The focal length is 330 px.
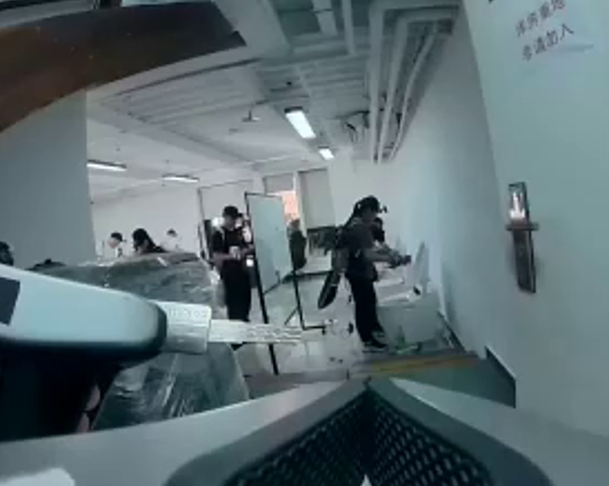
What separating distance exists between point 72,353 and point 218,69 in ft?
9.044

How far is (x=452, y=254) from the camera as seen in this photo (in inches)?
106.30

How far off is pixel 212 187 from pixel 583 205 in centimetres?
498.3

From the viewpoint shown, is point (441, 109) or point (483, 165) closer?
point (483, 165)

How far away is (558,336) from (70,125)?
311.7 cm

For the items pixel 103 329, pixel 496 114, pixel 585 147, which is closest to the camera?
pixel 103 329

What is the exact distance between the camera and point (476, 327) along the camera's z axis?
226.1 centimetres

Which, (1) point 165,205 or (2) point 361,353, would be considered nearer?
(2) point 361,353

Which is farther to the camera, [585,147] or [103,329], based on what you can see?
[585,147]

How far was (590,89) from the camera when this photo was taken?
1.765ft

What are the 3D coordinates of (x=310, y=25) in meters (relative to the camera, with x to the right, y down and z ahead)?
(-0.010, -1.514, 2.091)

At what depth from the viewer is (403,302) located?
327.5 centimetres

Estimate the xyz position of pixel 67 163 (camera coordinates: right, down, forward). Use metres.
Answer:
(-1.760, -0.555, 2.265)

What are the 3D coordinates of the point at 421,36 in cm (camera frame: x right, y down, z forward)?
(79.3, -149.7, 205.5)

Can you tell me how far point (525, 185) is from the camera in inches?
32.63

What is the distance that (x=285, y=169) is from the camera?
5.059 m

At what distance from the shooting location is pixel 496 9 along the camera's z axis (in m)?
0.768

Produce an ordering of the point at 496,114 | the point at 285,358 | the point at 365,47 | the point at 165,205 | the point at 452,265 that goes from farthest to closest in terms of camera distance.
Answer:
the point at 165,205, the point at 285,358, the point at 452,265, the point at 365,47, the point at 496,114

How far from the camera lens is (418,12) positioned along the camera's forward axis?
163.0 centimetres

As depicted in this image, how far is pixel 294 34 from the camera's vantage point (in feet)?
6.893

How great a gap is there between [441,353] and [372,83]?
2399 mm

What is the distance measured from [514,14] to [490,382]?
78.62 inches

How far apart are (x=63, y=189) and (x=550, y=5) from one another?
9.424ft
